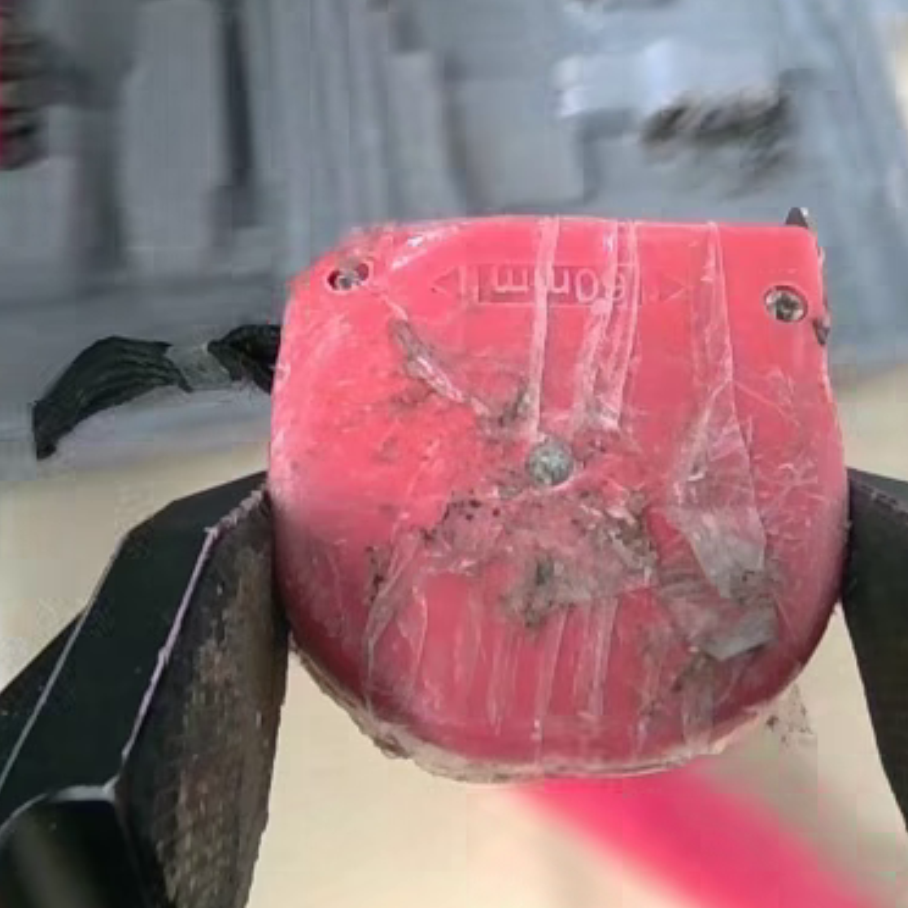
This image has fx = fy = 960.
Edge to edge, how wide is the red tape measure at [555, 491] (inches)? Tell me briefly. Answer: 2.2 inches
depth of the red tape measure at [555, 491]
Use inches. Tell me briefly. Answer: Maybe 3.4 inches.
